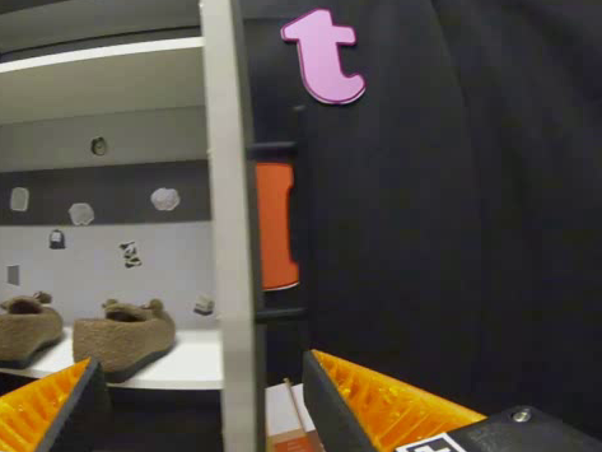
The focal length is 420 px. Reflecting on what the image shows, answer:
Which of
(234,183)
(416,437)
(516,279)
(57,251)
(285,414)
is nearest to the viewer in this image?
(416,437)

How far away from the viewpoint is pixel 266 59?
34.48 inches

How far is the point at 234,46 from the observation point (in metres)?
0.178

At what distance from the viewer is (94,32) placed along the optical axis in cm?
58.5

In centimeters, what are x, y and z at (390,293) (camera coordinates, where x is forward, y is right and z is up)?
(89.3, 20.5, -17.4)

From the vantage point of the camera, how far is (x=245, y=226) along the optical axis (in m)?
0.176

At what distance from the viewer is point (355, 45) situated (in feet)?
2.998

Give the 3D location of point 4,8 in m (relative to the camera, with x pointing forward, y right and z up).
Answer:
(0.418, -0.449, 0.382)

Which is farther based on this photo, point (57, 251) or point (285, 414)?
point (57, 251)

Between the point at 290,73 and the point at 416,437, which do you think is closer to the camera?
the point at 416,437

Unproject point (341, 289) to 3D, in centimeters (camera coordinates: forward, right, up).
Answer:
(87.9, 9.3, -15.8)

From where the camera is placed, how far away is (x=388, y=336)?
88.9 centimetres

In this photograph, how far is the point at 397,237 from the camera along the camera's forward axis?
901 millimetres

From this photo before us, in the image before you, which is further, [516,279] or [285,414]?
[516,279]

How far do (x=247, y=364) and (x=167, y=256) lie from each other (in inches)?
21.74

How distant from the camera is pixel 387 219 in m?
0.900

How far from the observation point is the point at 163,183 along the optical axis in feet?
2.223

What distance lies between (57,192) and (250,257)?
62.7cm

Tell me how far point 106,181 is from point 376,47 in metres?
0.737

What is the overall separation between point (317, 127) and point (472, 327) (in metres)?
0.667

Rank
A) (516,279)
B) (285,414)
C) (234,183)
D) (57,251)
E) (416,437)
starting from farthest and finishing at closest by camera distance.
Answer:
(516,279) > (57,251) > (285,414) > (234,183) > (416,437)

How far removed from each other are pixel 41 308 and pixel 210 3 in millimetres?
519

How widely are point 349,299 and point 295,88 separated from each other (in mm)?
549
